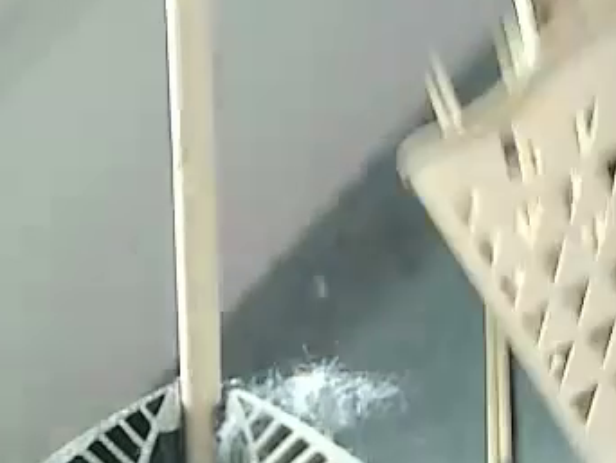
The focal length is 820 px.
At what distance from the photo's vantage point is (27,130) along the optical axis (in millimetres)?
532

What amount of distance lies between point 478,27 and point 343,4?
0.12 metres

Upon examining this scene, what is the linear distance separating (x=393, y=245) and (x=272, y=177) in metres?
0.10

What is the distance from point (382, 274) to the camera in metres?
0.54

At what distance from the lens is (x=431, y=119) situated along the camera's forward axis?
2.074 ft

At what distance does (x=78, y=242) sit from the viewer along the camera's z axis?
582 mm

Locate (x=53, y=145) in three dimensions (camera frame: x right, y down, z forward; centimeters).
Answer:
(-17.3, -5.9, 54.4)

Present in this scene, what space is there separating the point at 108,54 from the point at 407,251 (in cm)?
23.5

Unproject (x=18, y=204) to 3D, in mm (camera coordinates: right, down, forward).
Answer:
(-200, -19, 552)

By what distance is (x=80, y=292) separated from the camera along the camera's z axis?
598 mm

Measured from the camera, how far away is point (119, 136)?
0.56 metres

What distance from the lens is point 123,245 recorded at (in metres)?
0.60

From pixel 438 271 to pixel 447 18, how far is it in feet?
0.64

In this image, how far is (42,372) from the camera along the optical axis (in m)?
0.61

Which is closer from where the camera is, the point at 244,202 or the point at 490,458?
the point at 490,458

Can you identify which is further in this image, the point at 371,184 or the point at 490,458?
the point at 371,184

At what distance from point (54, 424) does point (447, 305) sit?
337mm

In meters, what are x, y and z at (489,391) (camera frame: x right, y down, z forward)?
(0.094, 0.085, 0.442)

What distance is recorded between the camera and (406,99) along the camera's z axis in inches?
24.41

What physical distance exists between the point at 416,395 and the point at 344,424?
0.04 metres
